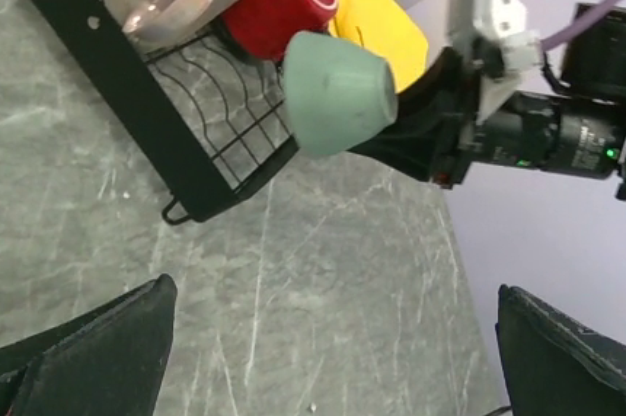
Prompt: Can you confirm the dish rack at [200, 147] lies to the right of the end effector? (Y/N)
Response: N

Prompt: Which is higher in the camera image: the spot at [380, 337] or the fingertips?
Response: The fingertips

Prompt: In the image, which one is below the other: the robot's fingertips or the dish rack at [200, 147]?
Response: The robot's fingertips

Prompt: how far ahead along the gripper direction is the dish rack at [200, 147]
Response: About 20.9 cm

